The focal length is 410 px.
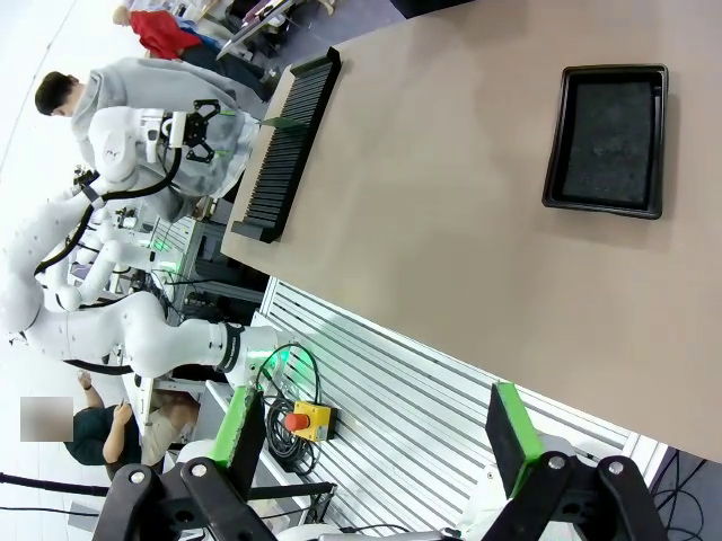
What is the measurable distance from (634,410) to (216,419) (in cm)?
110.8

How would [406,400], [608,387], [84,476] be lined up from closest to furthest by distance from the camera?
1. [608,387]
2. [406,400]
3. [84,476]

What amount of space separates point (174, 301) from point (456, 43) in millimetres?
1793

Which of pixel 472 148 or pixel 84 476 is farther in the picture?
pixel 84 476

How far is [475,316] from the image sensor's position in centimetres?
48.8

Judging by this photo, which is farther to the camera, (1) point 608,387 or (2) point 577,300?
(2) point 577,300

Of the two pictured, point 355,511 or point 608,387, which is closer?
point 608,387

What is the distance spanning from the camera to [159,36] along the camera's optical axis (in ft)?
7.734

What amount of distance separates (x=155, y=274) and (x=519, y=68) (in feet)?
6.304

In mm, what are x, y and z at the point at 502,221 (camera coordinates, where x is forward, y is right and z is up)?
(486, 176, 72)

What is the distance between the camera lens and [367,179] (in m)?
0.703

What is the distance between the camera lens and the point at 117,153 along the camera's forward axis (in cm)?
77.7

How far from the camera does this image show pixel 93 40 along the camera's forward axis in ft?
10.452

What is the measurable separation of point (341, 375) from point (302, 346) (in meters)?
0.163

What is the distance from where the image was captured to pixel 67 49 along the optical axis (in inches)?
119.94

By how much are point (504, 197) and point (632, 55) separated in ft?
0.864

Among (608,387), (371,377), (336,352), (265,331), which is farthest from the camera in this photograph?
(265,331)

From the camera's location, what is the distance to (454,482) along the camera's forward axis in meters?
0.608

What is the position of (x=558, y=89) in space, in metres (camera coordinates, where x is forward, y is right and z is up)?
(0.452, 0.259, 0.250)

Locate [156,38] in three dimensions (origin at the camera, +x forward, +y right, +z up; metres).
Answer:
(2.345, -1.512, 1.767)

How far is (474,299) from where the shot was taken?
49.5cm

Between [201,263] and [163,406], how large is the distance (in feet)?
2.976

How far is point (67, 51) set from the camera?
3.058 metres
